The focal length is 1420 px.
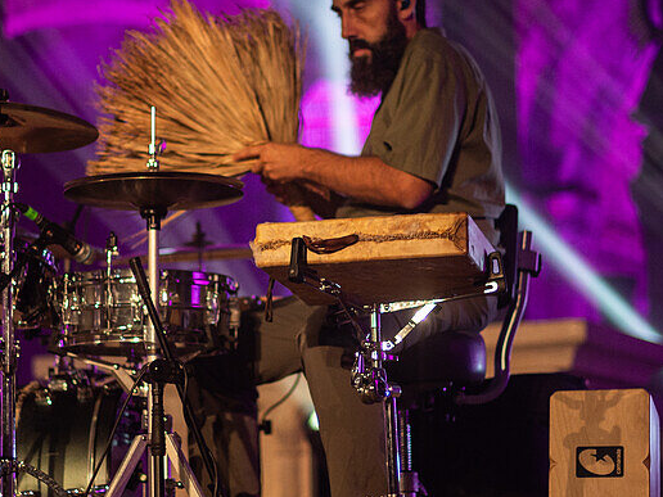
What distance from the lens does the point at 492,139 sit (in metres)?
3.91

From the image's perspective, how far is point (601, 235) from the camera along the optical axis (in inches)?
510

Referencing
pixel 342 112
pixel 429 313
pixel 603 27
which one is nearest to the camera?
pixel 429 313

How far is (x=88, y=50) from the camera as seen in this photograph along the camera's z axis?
12.5m

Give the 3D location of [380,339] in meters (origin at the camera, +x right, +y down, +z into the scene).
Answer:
(0.11, 0.21, 3.26)

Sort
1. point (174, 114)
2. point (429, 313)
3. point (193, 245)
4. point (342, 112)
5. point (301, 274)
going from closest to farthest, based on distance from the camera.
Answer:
point (301, 274), point (429, 313), point (174, 114), point (193, 245), point (342, 112)

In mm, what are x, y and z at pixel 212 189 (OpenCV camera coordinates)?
(-304, -151, 3612)

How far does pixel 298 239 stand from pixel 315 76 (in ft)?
25.7

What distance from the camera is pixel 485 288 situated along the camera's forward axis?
326cm

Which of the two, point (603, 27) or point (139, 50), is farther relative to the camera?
point (603, 27)

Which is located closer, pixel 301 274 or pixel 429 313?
pixel 301 274

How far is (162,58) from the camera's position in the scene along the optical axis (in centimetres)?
433

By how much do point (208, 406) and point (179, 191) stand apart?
86cm

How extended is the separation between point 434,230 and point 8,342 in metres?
1.29

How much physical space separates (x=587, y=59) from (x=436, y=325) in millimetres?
9722

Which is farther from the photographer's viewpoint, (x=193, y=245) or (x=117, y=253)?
(x=193, y=245)

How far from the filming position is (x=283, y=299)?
13.9 feet

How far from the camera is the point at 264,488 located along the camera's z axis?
18.6 feet

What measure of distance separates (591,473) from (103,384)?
58.7 inches

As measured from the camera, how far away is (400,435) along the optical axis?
3.27 meters

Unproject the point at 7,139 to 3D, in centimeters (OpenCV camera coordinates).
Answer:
(-93, -31, 399)

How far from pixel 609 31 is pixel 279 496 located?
8.30 metres

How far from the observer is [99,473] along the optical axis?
398 cm
